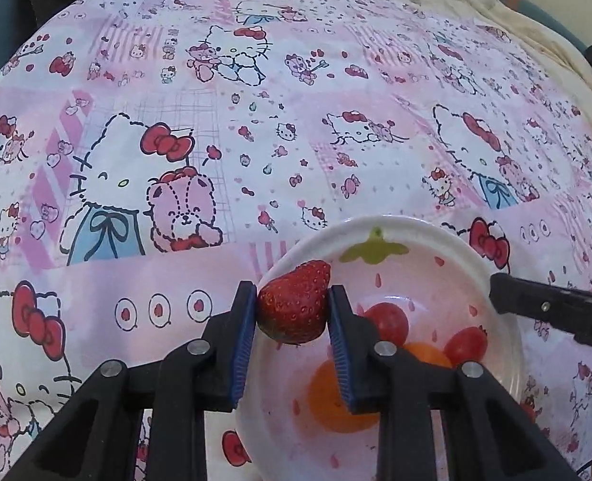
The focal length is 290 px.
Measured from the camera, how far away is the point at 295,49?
11.48 inches

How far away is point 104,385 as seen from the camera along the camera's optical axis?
0.196ft

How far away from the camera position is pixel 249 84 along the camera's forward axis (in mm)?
248

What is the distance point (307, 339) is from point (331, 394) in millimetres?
38

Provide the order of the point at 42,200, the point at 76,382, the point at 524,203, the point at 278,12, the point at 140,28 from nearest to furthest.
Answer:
the point at 76,382
the point at 42,200
the point at 524,203
the point at 140,28
the point at 278,12

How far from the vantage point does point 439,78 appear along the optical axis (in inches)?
12.25

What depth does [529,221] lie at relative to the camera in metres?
0.223

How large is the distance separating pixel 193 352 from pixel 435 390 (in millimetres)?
68

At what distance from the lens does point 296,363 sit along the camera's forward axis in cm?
15.6

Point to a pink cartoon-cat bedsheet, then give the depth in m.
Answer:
(202, 141), 0.201 m

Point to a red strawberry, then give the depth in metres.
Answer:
[296, 308], 0.111 metres

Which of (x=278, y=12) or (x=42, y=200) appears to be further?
(x=278, y=12)

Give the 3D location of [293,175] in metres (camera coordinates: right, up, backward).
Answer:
(-0.002, 0.046, -0.203)

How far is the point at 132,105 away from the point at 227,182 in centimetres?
12.3

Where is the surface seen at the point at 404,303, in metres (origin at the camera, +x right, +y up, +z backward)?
(0.074, -0.044, -0.189)

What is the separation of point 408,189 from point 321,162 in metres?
0.071

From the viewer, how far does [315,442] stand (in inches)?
5.40

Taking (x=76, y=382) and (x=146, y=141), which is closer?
(x=76, y=382)

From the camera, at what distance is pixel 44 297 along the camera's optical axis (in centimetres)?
12.1
